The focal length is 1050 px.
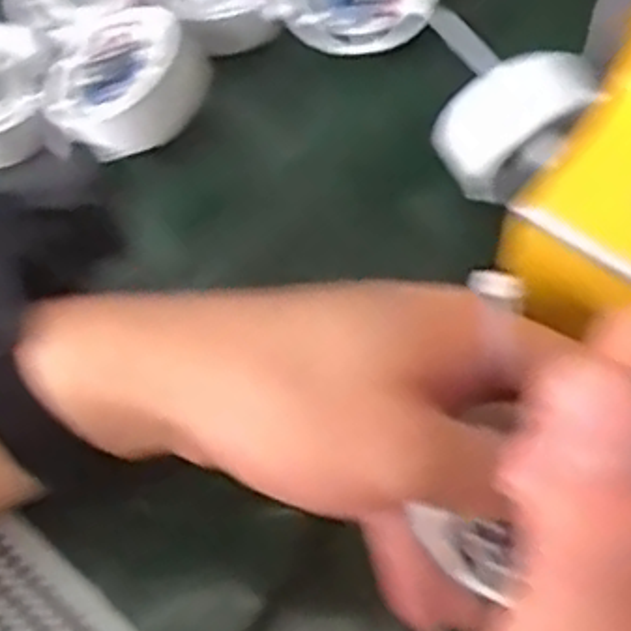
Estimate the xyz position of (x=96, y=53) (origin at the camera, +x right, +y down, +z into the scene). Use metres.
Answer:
(-0.085, -0.101, 0.394)

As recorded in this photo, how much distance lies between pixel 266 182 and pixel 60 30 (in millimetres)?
102

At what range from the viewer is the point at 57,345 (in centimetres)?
26.5

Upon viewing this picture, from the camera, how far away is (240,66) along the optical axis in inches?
16.66

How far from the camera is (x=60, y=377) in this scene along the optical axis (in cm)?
26.2

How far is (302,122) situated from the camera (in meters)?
0.41

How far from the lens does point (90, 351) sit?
0.862ft

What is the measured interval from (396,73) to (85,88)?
0.12m

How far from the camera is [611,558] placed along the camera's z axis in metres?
0.16

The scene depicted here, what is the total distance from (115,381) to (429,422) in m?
0.08

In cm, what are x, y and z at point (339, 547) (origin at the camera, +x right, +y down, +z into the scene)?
(0.7, 7.1, 33.2)

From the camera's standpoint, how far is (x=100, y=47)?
15.47 inches

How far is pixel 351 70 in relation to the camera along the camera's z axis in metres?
0.41

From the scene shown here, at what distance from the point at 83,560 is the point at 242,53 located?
0.684 feet

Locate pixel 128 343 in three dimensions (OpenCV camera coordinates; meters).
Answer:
(-0.047, 0.007, 0.263)

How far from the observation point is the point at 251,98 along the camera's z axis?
1.360 feet
